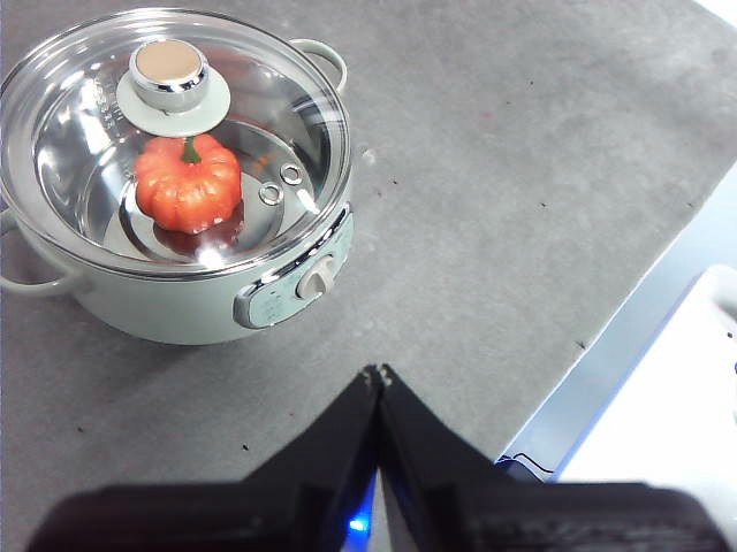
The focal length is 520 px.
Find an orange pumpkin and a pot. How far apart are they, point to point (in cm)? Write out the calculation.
Orange pumpkin: at (187, 184), depth ≈ 39.3 cm
Pot: at (207, 282), depth ≈ 33.8 cm
Gap in the image plane ≈ 8.0 cm
Depth gap = 39.3 - 33.8 = 5.5 cm
Straight-line distance = √(gap in the image plane² + depth gap²) = √(8.0² + 5.5²) = 9.7 cm
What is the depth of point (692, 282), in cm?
55.8
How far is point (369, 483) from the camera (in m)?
0.107
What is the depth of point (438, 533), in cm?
6.6
